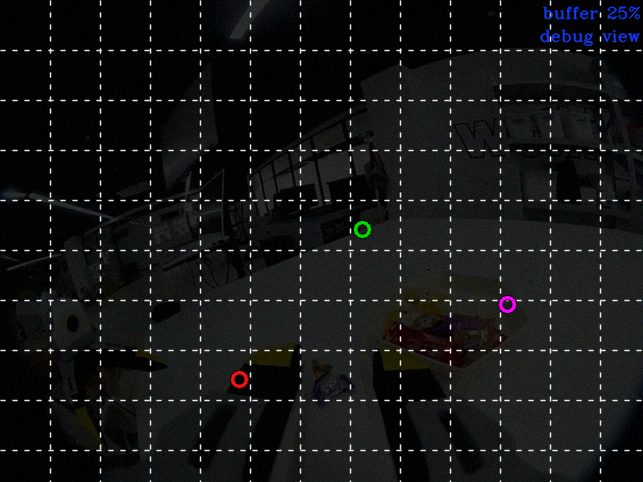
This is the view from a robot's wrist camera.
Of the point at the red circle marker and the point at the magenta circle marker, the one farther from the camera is the point at the magenta circle marker.
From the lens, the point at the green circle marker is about 2.43 m away.
